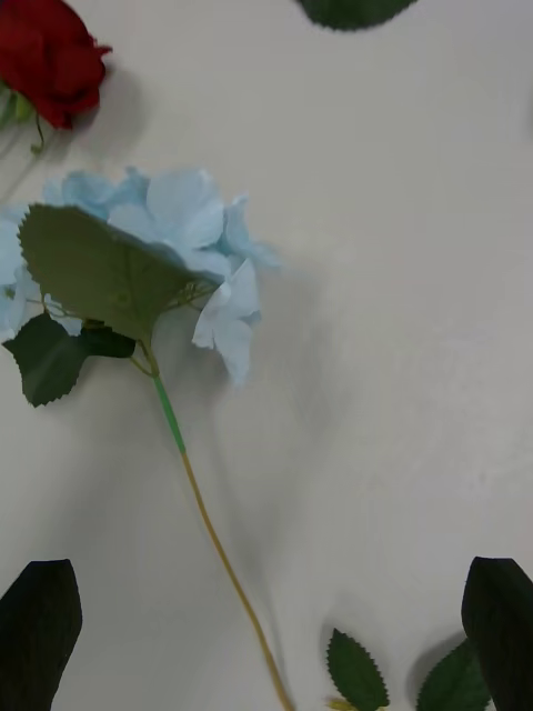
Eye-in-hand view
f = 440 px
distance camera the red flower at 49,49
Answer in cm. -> 25.7 cm
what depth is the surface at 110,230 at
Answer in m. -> 0.164 m
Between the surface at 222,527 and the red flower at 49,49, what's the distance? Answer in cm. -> 30.2 cm
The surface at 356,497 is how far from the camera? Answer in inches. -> 9.7 in
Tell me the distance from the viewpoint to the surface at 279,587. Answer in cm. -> 24.8 cm
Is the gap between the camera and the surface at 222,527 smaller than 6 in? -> no
